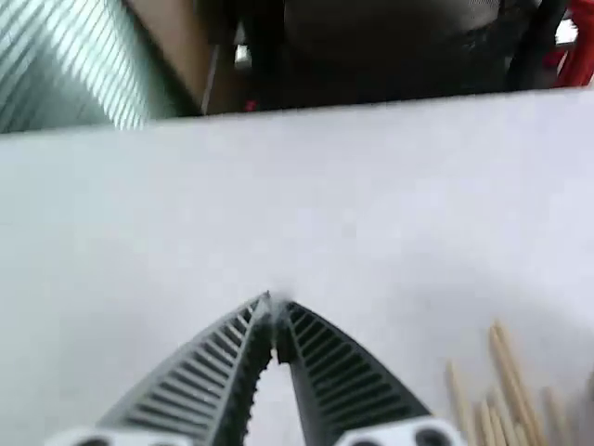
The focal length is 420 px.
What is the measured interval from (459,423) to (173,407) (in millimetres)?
219

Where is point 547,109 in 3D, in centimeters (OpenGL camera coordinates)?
(22.5, 10.4, -37.9)

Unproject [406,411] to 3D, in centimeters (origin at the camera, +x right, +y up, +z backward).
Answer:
(2.2, -3.7, -8.3)

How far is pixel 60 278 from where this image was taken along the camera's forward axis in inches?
13.73

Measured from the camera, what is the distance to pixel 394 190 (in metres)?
0.353

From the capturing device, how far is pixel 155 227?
1.202 feet

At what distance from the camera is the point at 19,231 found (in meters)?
0.384

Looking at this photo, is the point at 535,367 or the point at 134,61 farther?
the point at 134,61

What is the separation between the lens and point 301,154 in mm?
390

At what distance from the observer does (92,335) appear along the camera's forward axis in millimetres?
314

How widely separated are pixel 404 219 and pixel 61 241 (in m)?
0.297

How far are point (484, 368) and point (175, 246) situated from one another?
24.7 centimetres

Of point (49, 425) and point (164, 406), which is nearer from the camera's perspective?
point (164, 406)

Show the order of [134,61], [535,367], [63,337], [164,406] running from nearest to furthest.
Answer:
[164,406]
[535,367]
[63,337]
[134,61]

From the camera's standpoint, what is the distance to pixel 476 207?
33.1 centimetres

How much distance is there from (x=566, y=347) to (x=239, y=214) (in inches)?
10.02

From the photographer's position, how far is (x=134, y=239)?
361mm

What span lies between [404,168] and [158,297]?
230 millimetres

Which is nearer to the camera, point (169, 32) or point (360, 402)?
point (360, 402)

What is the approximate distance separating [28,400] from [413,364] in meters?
0.267

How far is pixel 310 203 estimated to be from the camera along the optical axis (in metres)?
0.357

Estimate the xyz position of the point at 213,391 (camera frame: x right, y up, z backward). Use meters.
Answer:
(-0.018, -0.035, -0.089)

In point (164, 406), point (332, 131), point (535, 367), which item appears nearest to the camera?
point (164, 406)
